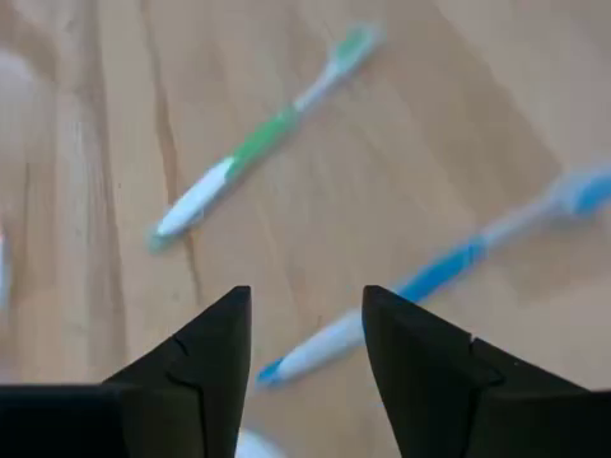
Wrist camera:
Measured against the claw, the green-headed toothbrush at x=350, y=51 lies right.
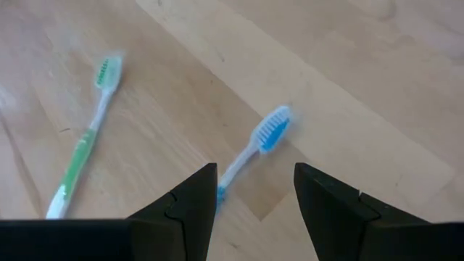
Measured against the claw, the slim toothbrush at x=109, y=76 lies left.
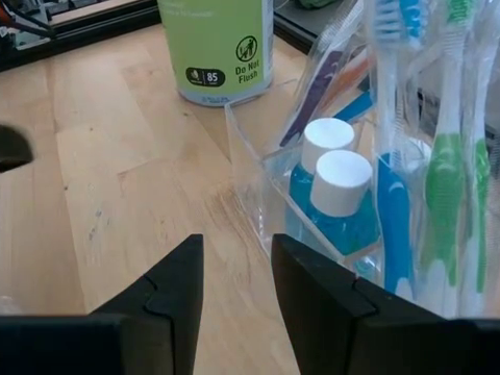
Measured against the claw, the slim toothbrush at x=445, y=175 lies right.
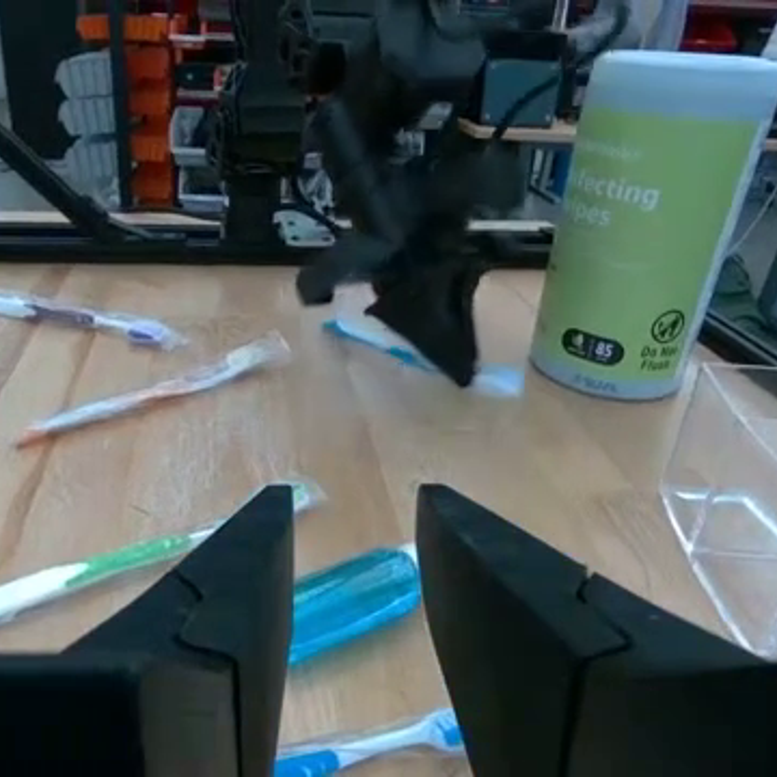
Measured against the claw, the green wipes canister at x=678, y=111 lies right.
